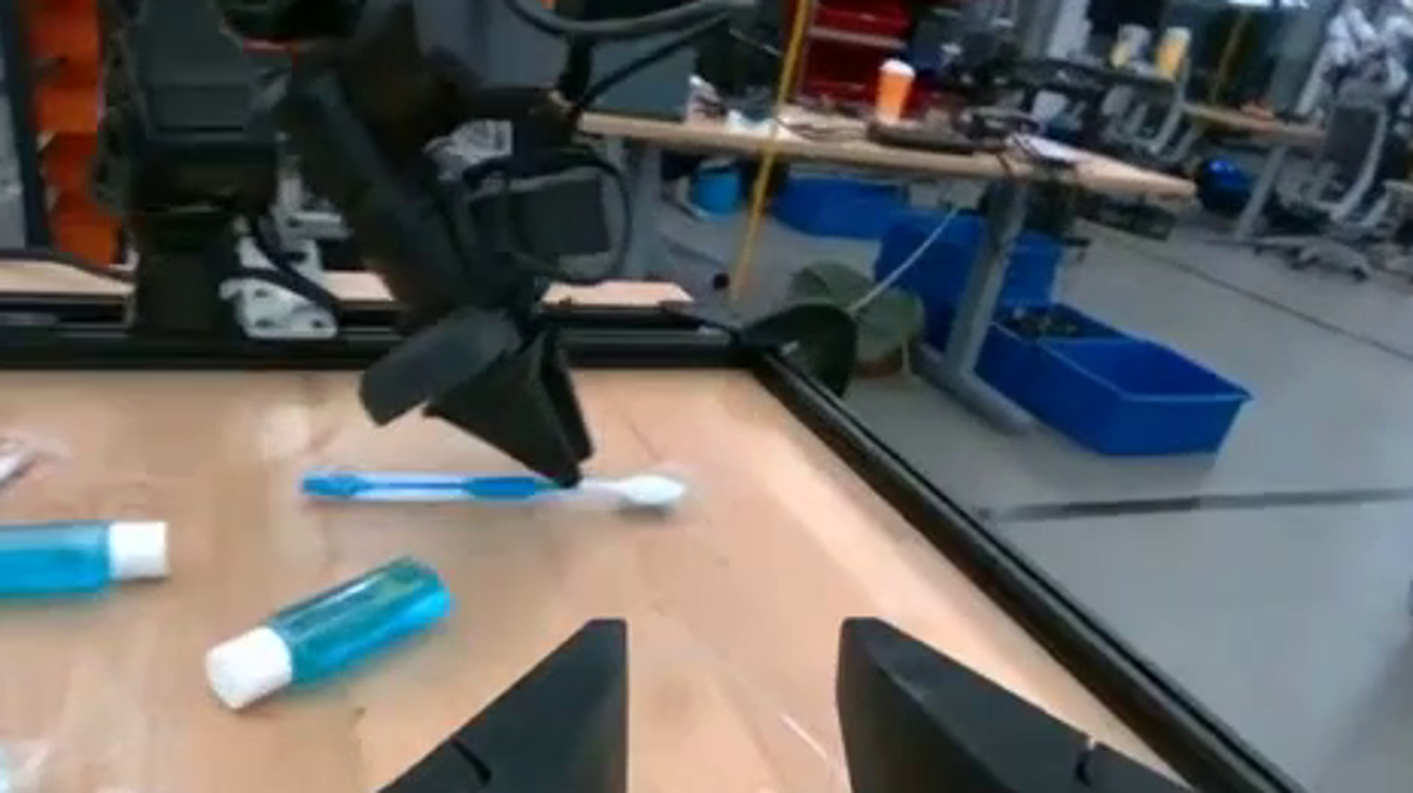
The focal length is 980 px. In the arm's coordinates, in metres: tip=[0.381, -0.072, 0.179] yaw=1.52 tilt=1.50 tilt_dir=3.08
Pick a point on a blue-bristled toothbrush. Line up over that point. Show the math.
Blue-bristled toothbrush: pixel (642, 493)
Spot straight below the gripper: below the image
Offset right in the image ≈ 0.010 m
Offset up in the image ≈ 0.360 m
Image right, in the arm's axes = (cos(yaw), sin(yaw)) = (cos(1.52), sin(1.52)) = (0.051, 0.999)
Image up, in the arm's axes = (-sin(yaw), cos(yaw)) = (-0.999, 0.051)
Move = offset right × image right + offset up × image up = 0.010 × (0.051, 0.999) + 0.360 × (-0.999, 0.051) = (-0.359, 0.028) m
Target = tip + move = (0.381, -0.072) + (-0.359, 0.028) = (0.022, -0.044) m
Distance to move = √((-0.359)² + 0.028²) = 0.360 m
Lined up before moving (within 0.02 m)? 0.360 ≥ 0.02, so no
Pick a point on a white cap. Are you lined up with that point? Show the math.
White cap: pixel (250, 666)
Spot straight below the gripper: below the image
Offset right in the image ≈ -0.126 m
Offset up in the image ≈ 0.186 m
Image right, in the arm's axes = (cos(yaw), sin(yaw)) = (cos(1.52), sin(1.52)) = (0.051, 0.999)
Image up, in the arm's axes = (-sin(yaw), cos(yaw)) = (-0.999, 0.051)
Move = offset right × image right + offset up × image up = -0.126 × (0.051, 0.999) + 0.186 × (-0.999, 0.051) = (-0.192, -0.116) m
Target = tip + move = (0.381, -0.072) + (-0.192, -0.116) = (0.189, -0.188) m
Distance to move = √((-0.192)² + (-0.116)²) = 0.224 m
Lined up (within 0.02 m)? 0.224 ≥ 0.02, so no
